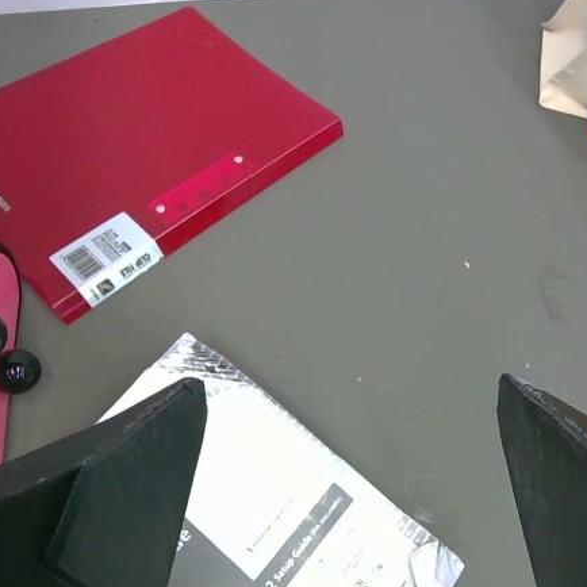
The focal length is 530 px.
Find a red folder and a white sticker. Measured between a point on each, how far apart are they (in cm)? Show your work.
Red folder: pixel (98, 162), depth: about 46.4 cm
White sticker: pixel (112, 254), depth: about 42.1 cm
Offset across the image: about 9.3 cm
Depth offset = 46.4 - 42.1 = 4.3 cm
Straight-line distance = sqrt(offset across the image^2 + depth offset^2) = sqrt(9.3^2 + 4.3^2) = 10.2 cm
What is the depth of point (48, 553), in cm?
7.6
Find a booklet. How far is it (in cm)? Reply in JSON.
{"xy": [319, 548], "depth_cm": 35.3}
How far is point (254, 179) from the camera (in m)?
0.478
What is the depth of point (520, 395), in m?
0.126
